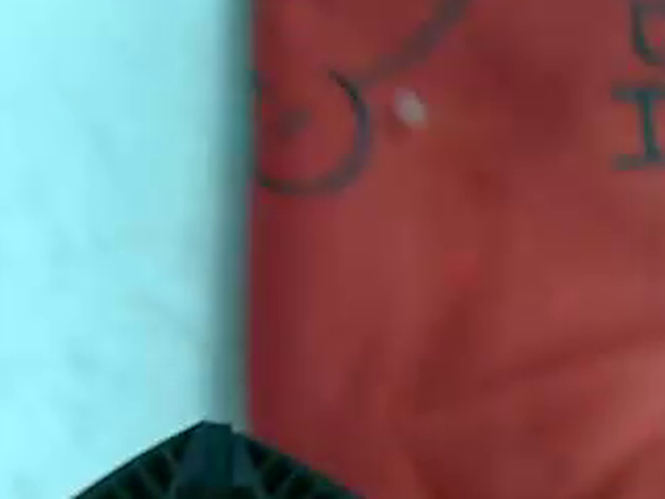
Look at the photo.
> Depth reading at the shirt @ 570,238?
Roughly 21.6 cm.
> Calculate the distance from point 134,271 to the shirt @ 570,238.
Roughly 9.9 cm.
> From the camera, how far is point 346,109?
Roughly 20.9 cm.
